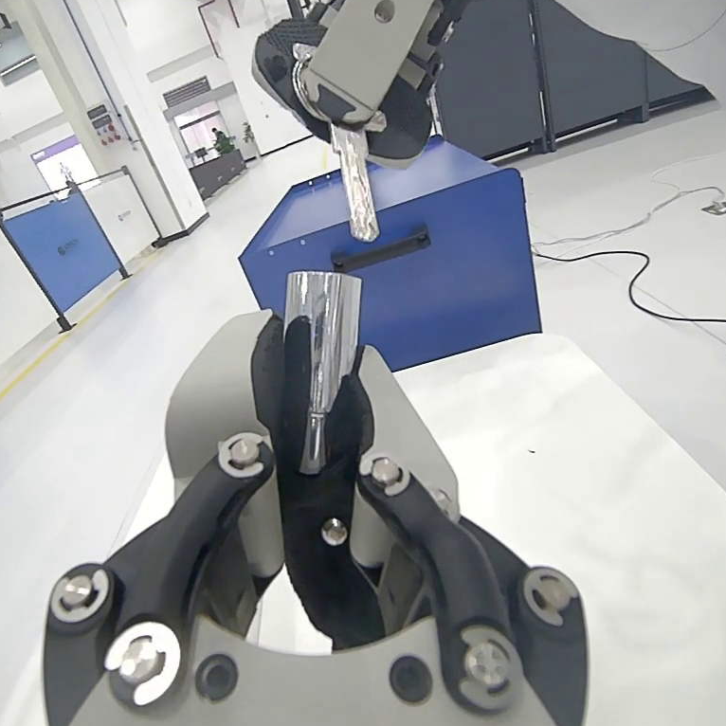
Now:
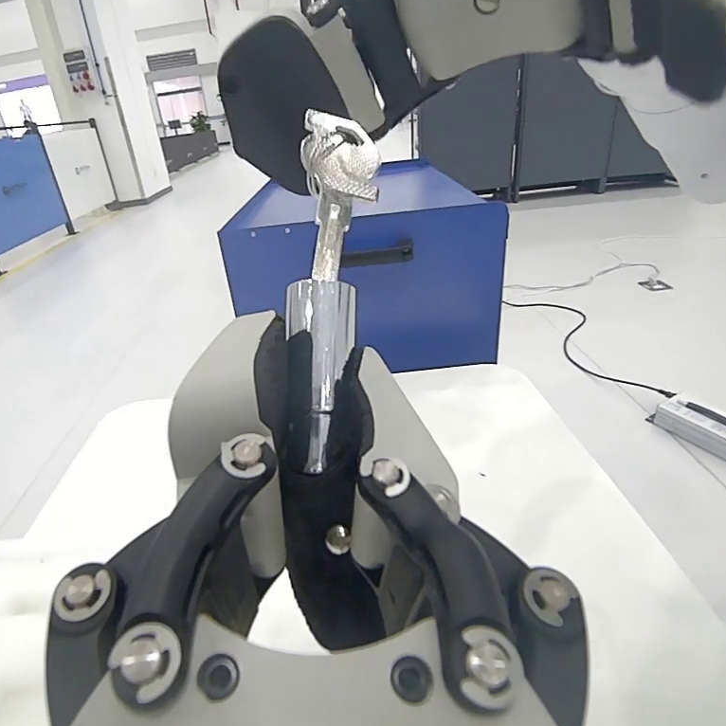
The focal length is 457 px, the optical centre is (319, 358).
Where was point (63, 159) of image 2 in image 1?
[106, 210]
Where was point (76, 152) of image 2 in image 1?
[116, 200]
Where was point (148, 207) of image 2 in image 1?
[189, 237]
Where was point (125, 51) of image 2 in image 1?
[141, 95]
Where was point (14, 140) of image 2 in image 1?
[61, 202]
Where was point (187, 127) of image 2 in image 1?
[212, 152]
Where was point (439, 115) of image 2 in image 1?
[454, 81]
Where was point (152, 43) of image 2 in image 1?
[164, 80]
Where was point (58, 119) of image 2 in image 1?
[94, 174]
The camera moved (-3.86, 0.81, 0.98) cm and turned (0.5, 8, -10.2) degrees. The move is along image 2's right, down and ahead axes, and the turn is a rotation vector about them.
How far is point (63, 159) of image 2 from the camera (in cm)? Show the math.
Match in image 1: (106, 210)
Lens distortion: too large to triangulate
Depth by eye ~ 487.5 cm
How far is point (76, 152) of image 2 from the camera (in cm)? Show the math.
Match in image 1: (116, 200)
Lens distortion: too large to triangulate
Depth by eye ~ 511.8 cm
